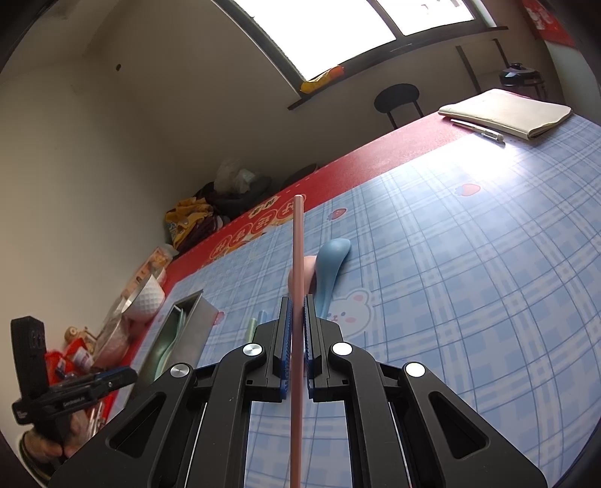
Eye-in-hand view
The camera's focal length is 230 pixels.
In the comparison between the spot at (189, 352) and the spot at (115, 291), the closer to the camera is the spot at (189, 352).
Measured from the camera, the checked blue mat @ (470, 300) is 12 cm away.
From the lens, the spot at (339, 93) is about 96 cm away.
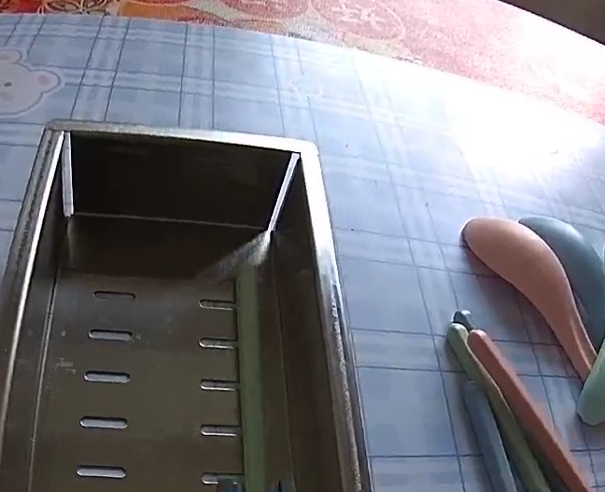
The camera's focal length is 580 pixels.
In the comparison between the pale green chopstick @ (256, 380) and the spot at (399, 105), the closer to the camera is the pale green chopstick @ (256, 380).
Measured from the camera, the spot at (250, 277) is 21 cm away.
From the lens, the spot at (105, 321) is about 18 cm away.
